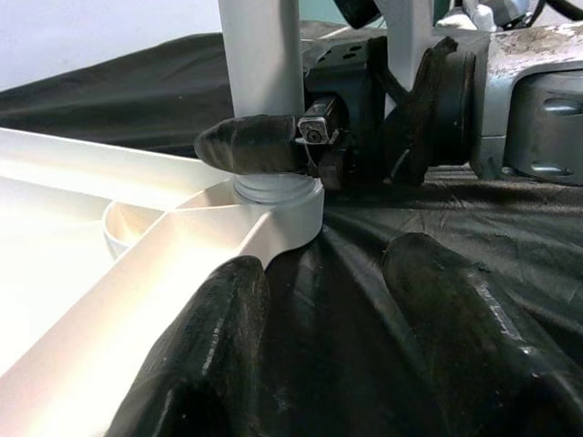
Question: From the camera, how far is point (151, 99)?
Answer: 0.39m

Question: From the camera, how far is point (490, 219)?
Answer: 0.23m

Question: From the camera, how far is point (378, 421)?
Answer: 0.14m

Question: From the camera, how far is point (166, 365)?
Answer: 0.06m

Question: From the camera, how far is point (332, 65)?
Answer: 0.15m

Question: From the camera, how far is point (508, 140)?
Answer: 0.13m

